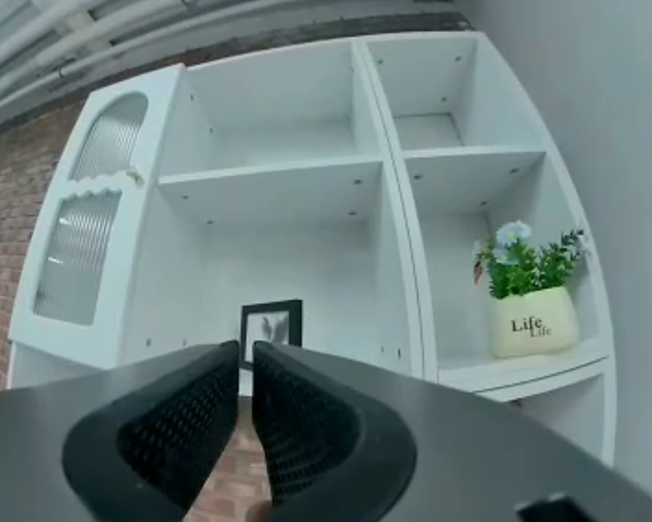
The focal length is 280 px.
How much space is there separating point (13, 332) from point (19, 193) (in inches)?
42.32

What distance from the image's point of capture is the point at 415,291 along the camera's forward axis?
1.201ft

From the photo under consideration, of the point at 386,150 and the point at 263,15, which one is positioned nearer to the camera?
the point at 386,150

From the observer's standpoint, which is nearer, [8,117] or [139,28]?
[139,28]

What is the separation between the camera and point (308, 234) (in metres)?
0.64

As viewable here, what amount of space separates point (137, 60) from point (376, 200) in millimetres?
1425

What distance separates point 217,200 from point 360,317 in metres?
0.37

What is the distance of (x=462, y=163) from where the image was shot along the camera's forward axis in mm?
438

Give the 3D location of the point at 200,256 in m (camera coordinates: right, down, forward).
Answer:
(-0.284, -0.004, 0.600)

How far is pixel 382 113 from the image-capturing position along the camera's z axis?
44.1cm

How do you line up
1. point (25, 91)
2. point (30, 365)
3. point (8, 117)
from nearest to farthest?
point (30, 365) → point (25, 91) → point (8, 117)

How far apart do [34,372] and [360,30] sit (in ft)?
5.02

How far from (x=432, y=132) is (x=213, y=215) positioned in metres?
0.60

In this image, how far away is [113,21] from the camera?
692 millimetres

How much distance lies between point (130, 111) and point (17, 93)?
1.54 metres

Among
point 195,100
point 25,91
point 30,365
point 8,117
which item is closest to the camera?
point 30,365

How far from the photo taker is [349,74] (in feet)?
1.90

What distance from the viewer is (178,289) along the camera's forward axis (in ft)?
1.65

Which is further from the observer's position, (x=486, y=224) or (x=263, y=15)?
(x=263, y=15)

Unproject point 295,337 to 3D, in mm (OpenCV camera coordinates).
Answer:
(-40, 109, 396)

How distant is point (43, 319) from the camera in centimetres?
33.6

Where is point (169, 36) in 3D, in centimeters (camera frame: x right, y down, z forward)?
(-67.3, -103.5, 88.4)

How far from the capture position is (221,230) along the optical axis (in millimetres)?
631
